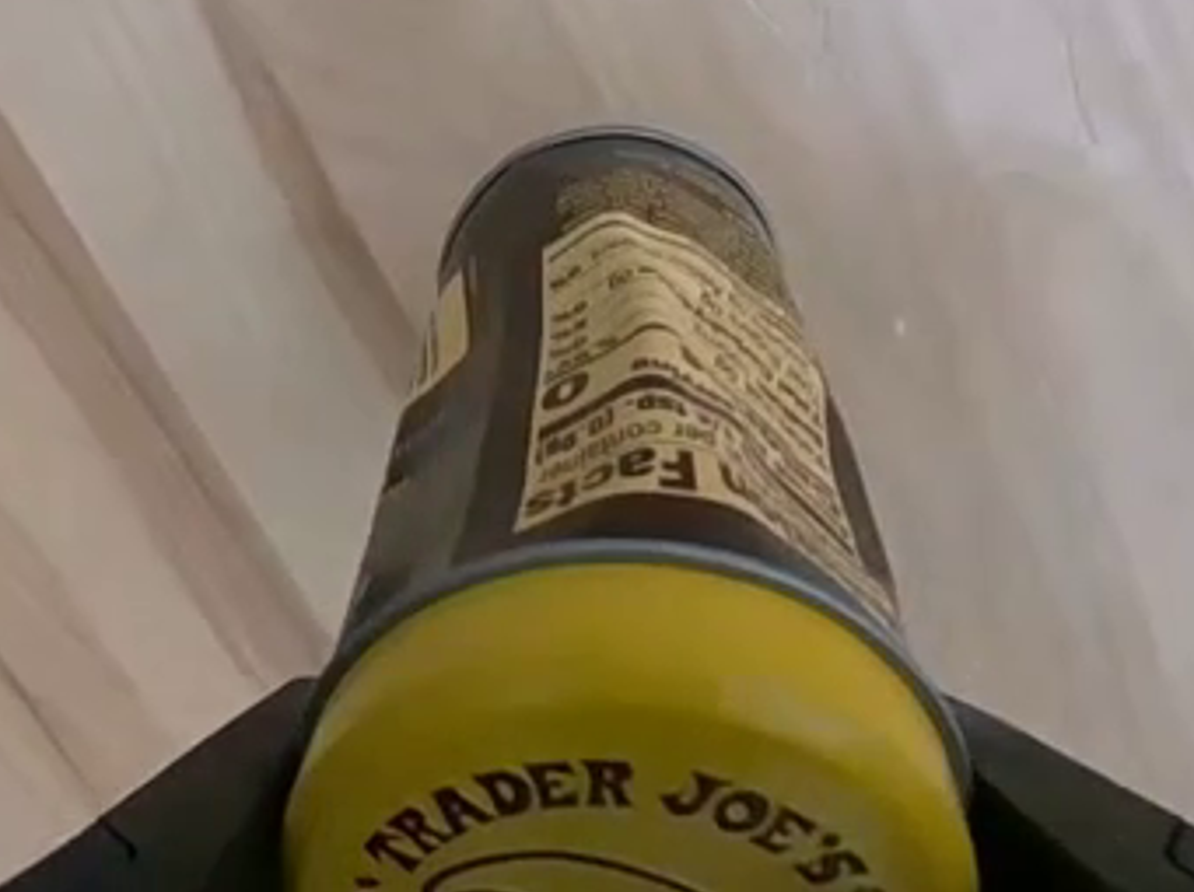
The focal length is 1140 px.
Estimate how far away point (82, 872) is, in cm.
6.6
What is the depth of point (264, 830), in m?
0.08
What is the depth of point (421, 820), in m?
0.08
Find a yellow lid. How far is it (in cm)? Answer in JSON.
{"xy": [628, 858], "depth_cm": 7.6}
